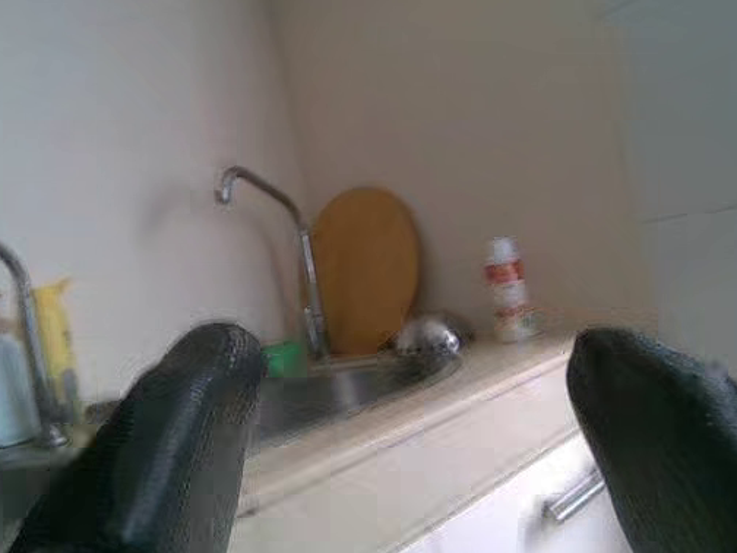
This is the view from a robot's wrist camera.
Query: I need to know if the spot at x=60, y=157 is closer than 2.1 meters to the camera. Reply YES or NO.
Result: YES
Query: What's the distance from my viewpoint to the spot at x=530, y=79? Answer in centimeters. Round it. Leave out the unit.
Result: 82
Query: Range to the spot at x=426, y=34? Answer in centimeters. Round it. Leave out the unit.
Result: 91
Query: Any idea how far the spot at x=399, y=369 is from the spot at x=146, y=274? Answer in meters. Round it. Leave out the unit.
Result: 0.42
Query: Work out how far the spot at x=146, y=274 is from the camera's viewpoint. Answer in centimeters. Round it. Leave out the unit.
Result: 93
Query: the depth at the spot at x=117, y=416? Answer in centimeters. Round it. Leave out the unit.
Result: 7
